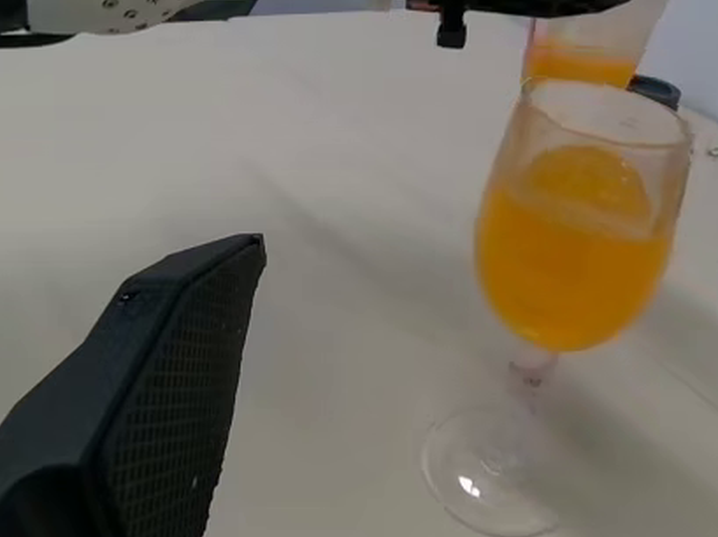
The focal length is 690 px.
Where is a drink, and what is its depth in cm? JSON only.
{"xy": [573, 243], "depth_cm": 21.7}
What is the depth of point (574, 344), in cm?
23.8
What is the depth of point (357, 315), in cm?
37.7
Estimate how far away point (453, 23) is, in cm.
29.7
